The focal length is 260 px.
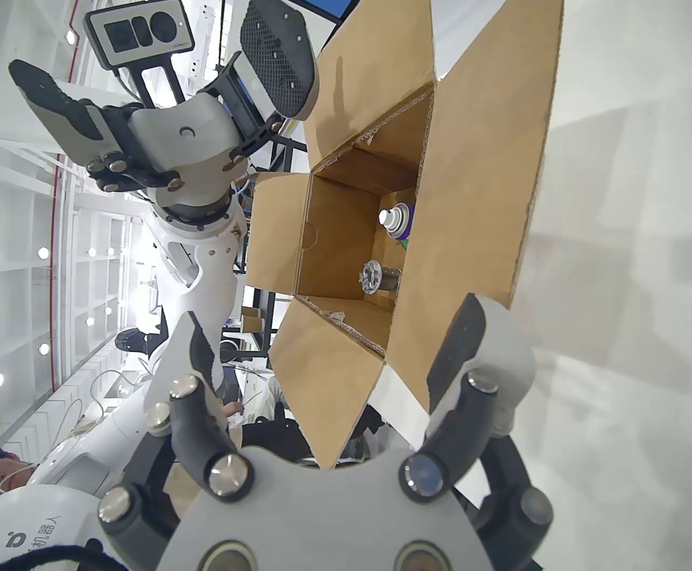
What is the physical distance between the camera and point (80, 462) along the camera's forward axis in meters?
0.409

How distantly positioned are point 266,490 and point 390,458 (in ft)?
0.095

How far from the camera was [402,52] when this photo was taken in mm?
215

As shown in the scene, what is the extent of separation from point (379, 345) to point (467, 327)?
0.185m

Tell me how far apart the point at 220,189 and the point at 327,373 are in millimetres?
217

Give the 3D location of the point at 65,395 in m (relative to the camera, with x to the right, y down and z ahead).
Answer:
(-4.246, 1.819, 3.819)

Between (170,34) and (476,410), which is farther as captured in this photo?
(170,34)

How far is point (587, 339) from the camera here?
222 mm

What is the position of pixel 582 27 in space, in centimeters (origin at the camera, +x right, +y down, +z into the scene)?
(25.5, -26.0, 22.6)

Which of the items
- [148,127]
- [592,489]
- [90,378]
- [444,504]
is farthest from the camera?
[90,378]

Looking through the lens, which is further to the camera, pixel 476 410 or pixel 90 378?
pixel 90 378

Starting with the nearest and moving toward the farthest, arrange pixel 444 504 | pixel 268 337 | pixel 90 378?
pixel 444 504
pixel 268 337
pixel 90 378

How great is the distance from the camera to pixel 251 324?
1.029 m

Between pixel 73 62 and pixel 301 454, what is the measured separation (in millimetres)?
5712

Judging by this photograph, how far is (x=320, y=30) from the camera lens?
6.998 ft

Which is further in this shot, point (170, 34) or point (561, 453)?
point (561, 453)

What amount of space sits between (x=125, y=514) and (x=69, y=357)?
20.546 feet

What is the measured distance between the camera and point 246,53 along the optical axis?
0.141 m

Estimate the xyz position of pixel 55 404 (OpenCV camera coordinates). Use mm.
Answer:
(-4264, 1891, 3652)

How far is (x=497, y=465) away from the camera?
71 millimetres

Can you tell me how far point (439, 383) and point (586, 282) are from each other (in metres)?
0.243

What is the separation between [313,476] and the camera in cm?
5.8

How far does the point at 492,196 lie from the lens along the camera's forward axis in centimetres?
13.4
